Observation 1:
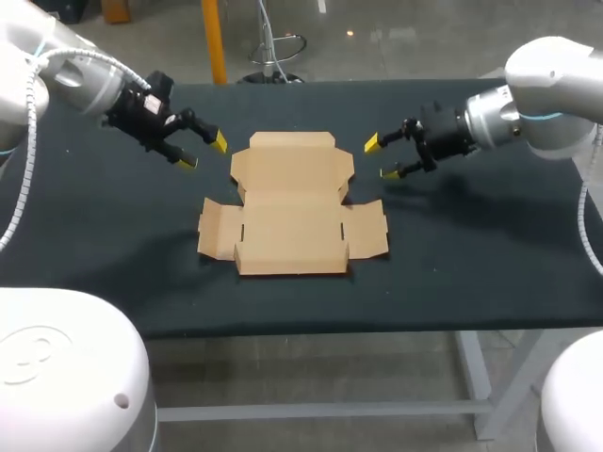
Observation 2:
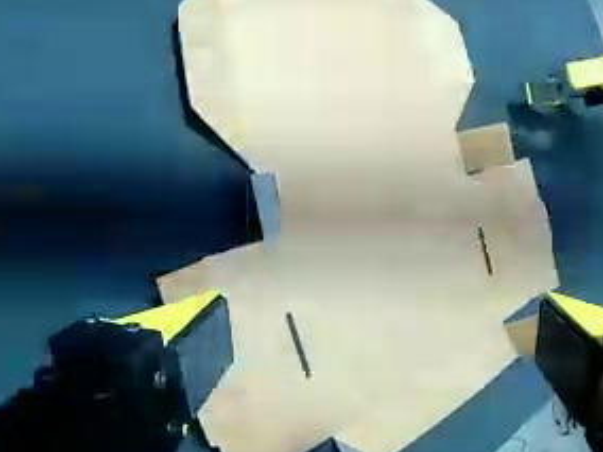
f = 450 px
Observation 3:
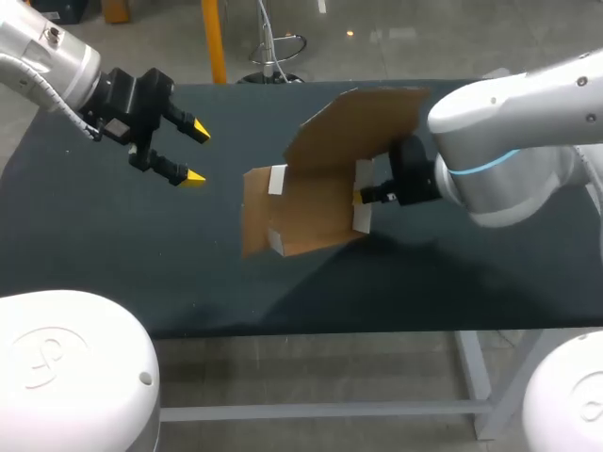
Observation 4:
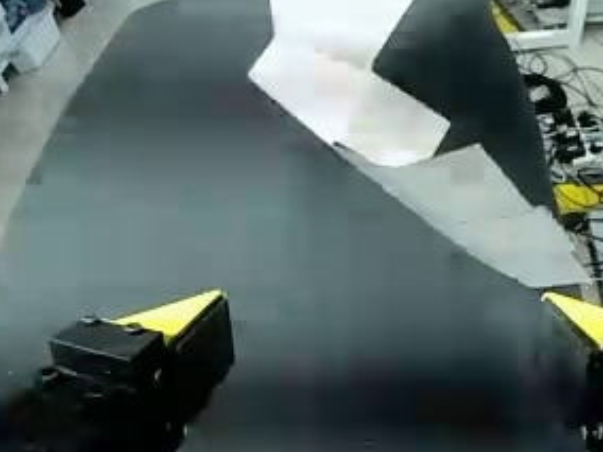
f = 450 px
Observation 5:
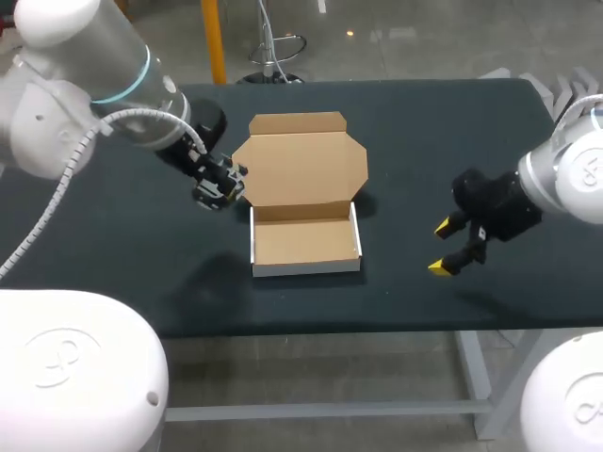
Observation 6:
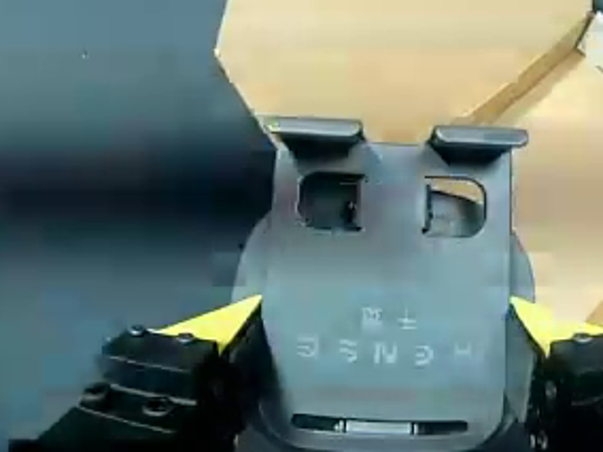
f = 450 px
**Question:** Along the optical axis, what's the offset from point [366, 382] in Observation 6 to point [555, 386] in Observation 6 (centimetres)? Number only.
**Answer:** -2.5

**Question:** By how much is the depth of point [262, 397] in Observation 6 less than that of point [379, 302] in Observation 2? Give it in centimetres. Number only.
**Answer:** 20.0

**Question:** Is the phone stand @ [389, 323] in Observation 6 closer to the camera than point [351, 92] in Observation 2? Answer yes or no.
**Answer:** Yes.

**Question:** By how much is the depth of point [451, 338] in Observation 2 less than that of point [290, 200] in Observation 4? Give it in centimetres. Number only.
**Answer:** 11.3

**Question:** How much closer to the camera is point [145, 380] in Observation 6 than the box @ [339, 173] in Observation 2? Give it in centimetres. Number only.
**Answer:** 21.4

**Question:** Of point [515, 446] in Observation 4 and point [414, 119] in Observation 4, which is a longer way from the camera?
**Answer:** point [515, 446] in Observation 4

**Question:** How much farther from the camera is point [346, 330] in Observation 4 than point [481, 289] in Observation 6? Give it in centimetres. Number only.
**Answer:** 26.6

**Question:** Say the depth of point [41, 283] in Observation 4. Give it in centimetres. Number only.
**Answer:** 47.1

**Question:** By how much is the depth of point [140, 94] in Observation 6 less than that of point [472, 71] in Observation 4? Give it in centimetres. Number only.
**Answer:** 17.7

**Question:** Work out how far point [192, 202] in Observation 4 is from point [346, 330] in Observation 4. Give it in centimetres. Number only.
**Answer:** 22.0

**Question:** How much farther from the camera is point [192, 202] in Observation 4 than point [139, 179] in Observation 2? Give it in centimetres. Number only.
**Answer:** 24.7

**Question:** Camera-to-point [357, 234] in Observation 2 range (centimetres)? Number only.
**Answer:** 29.6

